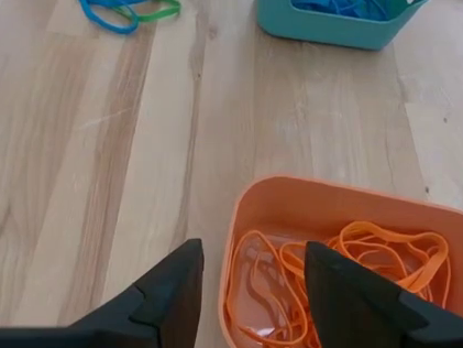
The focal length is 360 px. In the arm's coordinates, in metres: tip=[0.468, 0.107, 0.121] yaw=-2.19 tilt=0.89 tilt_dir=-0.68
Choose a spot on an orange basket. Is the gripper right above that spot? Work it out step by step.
Orange basket: at (296, 208)
Going straight down, the gripper lands at: (226, 324)
Error right in the image: about 0.041 m
Error up in the image: about 0.063 m
Image right, in the arm's axes = (cos(yaw), sin(yaw)) = (cos(-2.19), sin(-2.19)) = (-0.580, -0.814)
Image up, in the arm's axes = (-sin(yaw), cos(yaw)) = (0.814, -0.580)
Move = error right * image right + error up * image up = 0.041 * (-0.580, -0.814) + 0.063 * (0.814, -0.580) = (0.028, -0.070) m
Target = tip + move = (0.468, 0.107) + (0.028, -0.070) = (0.496, 0.037) m
Distance to move = sqrt(0.028^2 + (-0.070)^2) = 0.075 m
Lined up (within 0.02 m)? 0.075 >= 0.02, so no
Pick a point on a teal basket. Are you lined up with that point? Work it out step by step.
Teal basket: at (291, 22)
Going straight down, the gripper lands at: (226, 324)
Error right in the image: about 0.058 m
Error up in the image: about 0.256 m
Image right, in the arm's axes = (cos(yaw), sin(yaw)) = (cos(-2.19), sin(-2.19)) = (-0.580, -0.814)
Image up, in the arm's axes = (-sin(yaw), cos(yaw)) = (0.814, -0.580)
Move = error right * image right + error up * image up = 0.058 * (-0.580, -0.814) + 0.256 * (0.814, -0.580) = (0.175, -0.196) m
Target = tip + move = (0.468, 0.107) + (0.175, -0.196) = (0.643, -0.089) m
Distance to move = sqrt(0.175^2 + (-0.196)^2) = 0.263 m
Lined up (within 0.02 m)? 0.263 >= 0.02, so no
